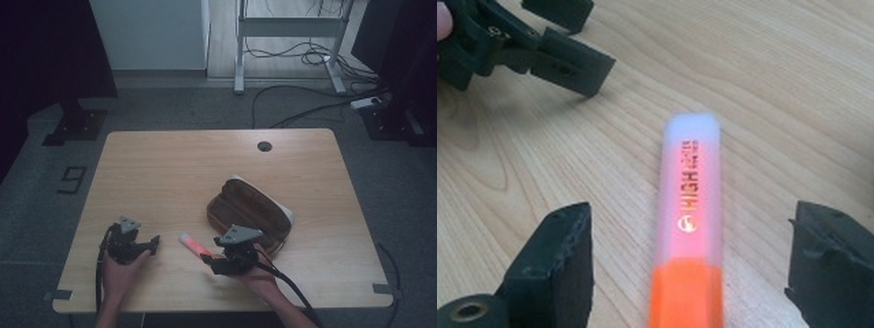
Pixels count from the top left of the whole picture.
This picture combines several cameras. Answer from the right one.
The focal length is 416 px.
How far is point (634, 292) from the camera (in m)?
0.153
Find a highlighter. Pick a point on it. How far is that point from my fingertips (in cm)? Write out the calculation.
Where the fingertips would meet: pixel (690, 233), depth ≈ 11.2 cm
Highlighter: pixel (691, 258), depth ≈ 14.3 cm
Forward = object depth − fingertip depth = 14.3 − 11.2 = 3.1 cm
Right of the fingertips ≈ 0.3 cm
Down from the fingertips ≈ 1.0 cm
Distance = √(forward² + right² + down²) = √(3.1² + 0.3² + 1.0²) = 3.3 cm
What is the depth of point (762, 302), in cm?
14.3
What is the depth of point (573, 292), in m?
0.084
